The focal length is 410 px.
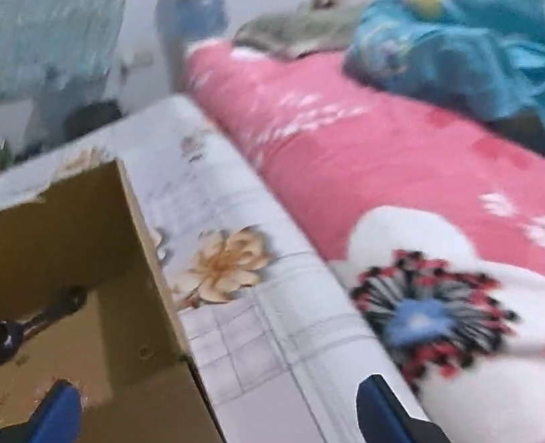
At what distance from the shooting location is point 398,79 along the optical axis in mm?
595

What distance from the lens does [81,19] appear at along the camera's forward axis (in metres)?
1.74

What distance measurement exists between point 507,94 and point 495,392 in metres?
0.40

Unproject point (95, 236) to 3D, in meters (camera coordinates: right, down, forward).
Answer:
(-0.156, 0.011, 0.341)

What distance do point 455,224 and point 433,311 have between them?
10.0 centimetres

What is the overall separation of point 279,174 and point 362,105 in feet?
0.67

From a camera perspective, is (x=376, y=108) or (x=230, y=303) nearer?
(x=230, y=303)

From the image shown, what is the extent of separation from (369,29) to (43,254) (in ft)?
2.06

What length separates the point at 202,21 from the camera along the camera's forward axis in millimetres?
1796

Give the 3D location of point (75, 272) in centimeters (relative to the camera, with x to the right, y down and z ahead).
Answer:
(-18.2, 4.4, 34.8)

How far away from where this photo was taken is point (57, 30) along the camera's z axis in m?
1.73

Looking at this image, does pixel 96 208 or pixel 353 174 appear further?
pixel 353 174

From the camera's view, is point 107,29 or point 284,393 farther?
point 107,29

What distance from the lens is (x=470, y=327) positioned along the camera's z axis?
0.794 ft

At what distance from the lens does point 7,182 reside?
628 millimetres

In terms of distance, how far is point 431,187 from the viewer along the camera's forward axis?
0.38 m

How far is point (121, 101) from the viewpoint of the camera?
205.6cm

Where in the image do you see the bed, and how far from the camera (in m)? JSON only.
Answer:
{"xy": [477, 214], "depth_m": 0.342}
